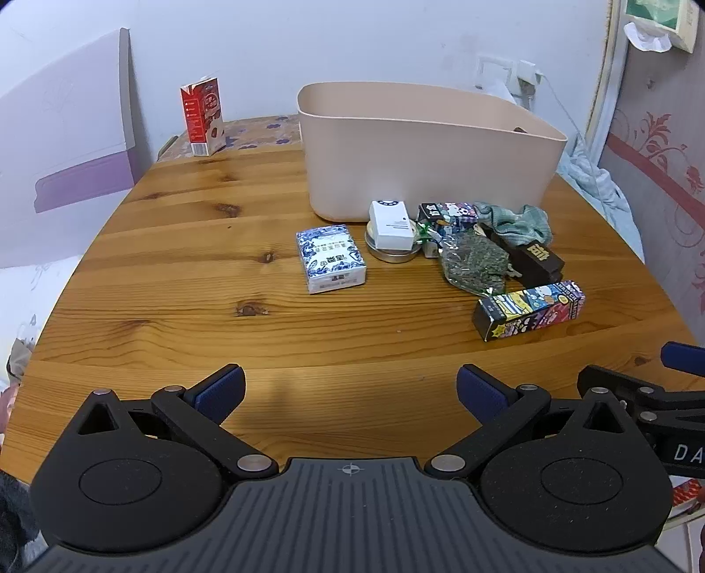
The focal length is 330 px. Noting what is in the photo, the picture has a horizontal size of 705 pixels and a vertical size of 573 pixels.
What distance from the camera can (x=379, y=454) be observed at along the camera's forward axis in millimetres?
177

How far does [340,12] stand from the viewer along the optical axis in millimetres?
488

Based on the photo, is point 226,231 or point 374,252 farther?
point 226,231

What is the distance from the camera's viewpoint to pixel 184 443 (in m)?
0.069

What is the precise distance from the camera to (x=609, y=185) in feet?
1.816

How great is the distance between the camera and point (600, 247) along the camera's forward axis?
335 millimetres

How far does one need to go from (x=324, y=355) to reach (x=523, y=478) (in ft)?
0.606

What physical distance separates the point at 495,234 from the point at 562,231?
15.0 centimetres

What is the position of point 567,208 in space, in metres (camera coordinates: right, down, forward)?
(0.318, -0.117, 0.397)

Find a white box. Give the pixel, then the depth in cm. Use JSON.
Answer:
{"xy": [392, 225], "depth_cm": 27.6}

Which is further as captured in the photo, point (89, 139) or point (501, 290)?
point (89, 139)

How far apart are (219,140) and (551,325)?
0.552 m

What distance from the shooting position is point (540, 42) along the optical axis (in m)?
0.521

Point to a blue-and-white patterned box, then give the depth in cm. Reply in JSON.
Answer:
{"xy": [331, 258], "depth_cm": 26.5}

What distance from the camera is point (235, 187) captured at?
0.397 metres

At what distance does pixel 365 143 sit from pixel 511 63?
2.045 ft

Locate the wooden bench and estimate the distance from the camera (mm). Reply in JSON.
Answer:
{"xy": [176, 273], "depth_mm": 283}

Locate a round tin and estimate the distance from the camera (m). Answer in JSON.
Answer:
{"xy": [392, 252], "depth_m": 0.287}

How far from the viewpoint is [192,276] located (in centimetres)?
28.1

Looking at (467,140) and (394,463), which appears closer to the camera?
(394,463)

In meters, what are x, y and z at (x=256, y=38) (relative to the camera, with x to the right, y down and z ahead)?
(-0.195, -0.512, 0.508)
